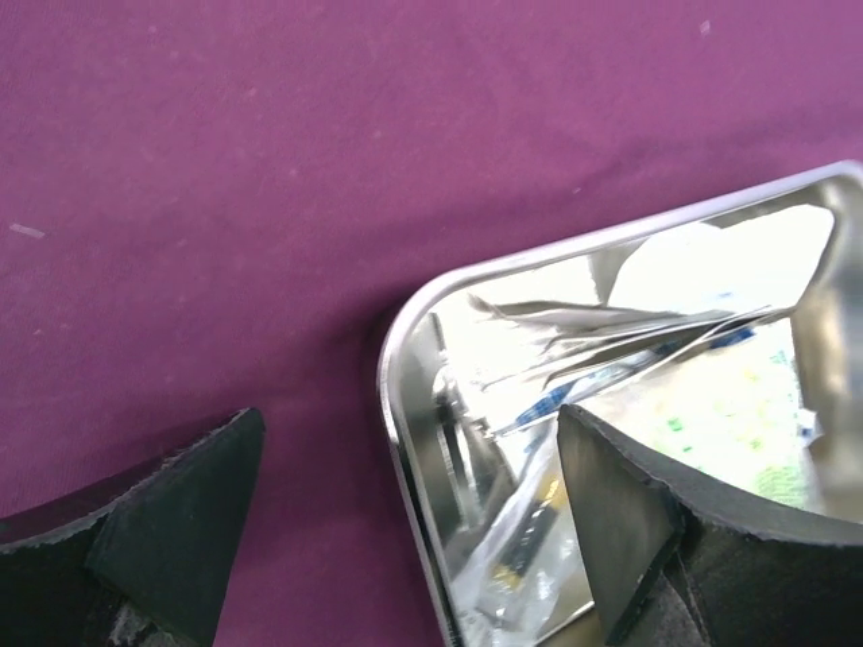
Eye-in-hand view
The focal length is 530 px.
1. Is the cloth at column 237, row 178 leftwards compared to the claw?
Yes
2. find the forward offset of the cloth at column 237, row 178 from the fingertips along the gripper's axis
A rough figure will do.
Looks like 6 centimetres.
